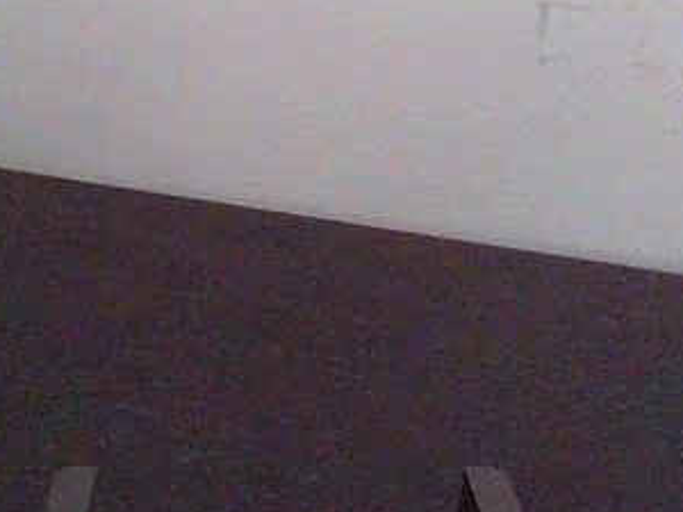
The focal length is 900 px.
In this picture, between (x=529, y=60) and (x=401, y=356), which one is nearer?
(x=401, y=356)

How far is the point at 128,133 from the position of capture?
0.42m

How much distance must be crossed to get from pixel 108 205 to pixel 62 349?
0.10 metres

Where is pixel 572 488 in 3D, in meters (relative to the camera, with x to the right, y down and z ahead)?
(0.077, 0.078, 0.317)

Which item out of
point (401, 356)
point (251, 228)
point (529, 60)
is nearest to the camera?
point (401, 356)

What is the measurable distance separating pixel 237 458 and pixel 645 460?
0.474 ft

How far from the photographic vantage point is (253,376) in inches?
13.15

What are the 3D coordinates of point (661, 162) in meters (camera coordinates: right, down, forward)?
(0.139, -0.041, 0.409)

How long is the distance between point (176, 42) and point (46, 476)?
0.653ft

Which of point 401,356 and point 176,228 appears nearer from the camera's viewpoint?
point 401,356

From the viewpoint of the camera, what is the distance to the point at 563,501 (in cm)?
31.2

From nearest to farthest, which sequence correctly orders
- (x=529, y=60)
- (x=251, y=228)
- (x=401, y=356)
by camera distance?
1. (x=401, y=356)
2. (x=529, y=60)
3. (x=251, y=228)

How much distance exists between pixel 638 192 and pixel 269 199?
16.8 centimetres

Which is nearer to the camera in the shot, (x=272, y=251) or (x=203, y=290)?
(x=203, y=290)

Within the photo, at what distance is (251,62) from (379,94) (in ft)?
0.19

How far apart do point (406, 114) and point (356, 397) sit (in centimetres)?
13.6

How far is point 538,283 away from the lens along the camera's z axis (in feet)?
1.33

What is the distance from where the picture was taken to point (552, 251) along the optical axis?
439 millimetres

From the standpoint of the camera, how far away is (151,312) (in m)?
0.36

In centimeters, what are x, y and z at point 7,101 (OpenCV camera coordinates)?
(-16.1, -7.5, 41.4)

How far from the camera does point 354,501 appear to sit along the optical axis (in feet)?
0.98

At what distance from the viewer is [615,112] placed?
0.40 m

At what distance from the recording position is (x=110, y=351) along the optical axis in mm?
335
